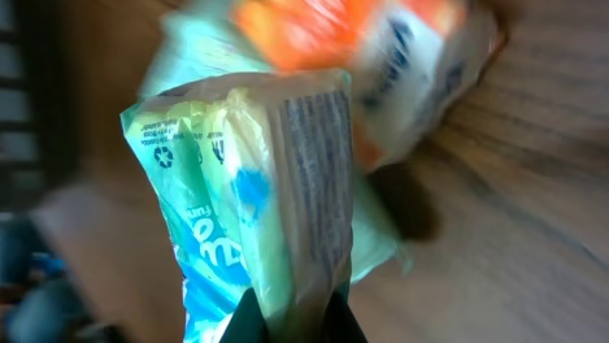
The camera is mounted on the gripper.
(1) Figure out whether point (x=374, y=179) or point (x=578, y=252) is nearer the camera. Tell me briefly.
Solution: Point (x=578, y=252) is in front.
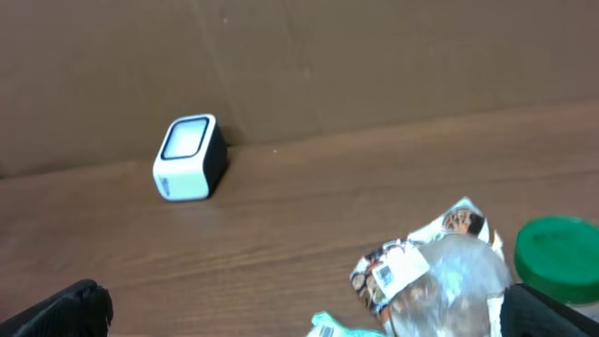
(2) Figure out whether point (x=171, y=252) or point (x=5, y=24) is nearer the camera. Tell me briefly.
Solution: Point (x=171, y=252) is in front.
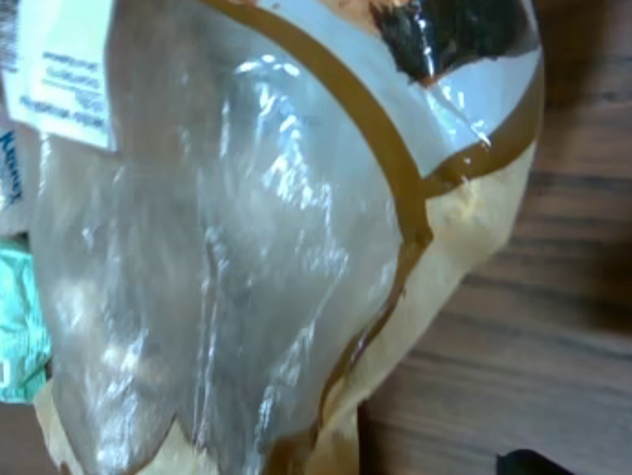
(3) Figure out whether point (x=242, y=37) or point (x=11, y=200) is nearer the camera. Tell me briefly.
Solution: Point (x=242, y=37) is in front.
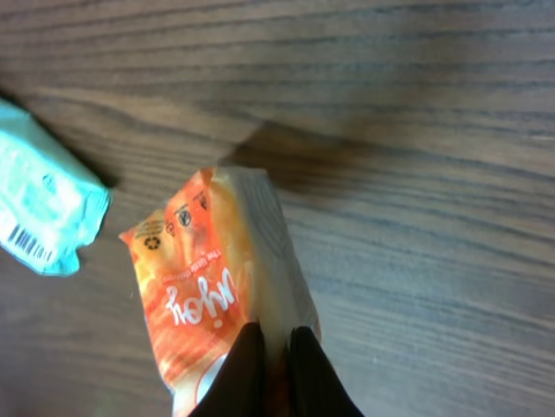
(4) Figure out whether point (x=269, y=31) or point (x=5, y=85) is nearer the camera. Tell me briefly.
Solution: Point (x=269, y=31) is in front.
